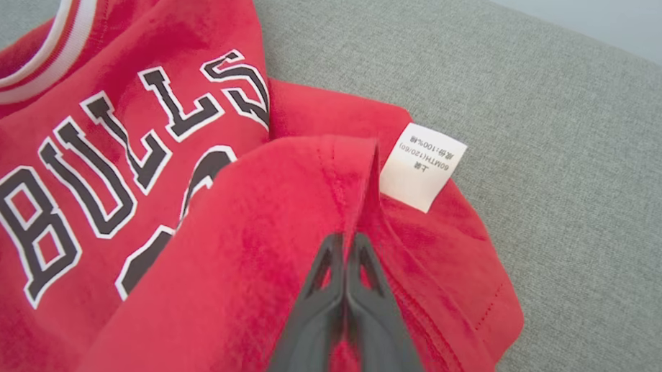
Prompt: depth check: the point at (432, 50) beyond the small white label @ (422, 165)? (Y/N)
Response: Y

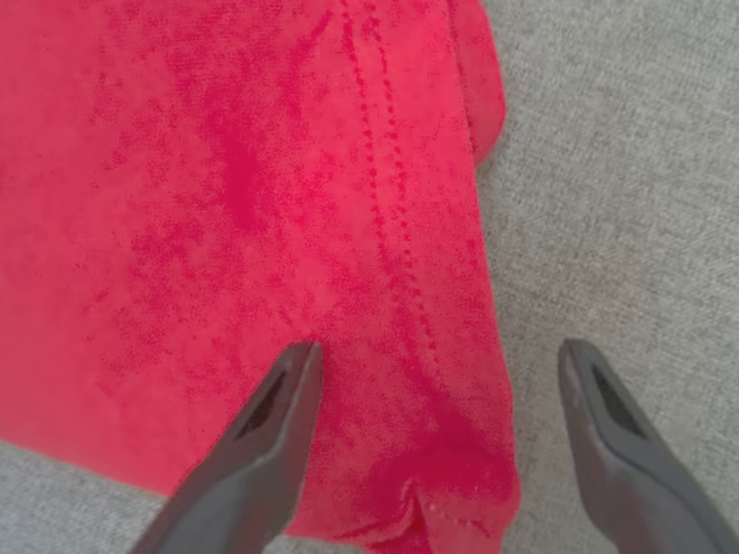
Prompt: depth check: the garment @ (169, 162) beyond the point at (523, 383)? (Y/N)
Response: Y

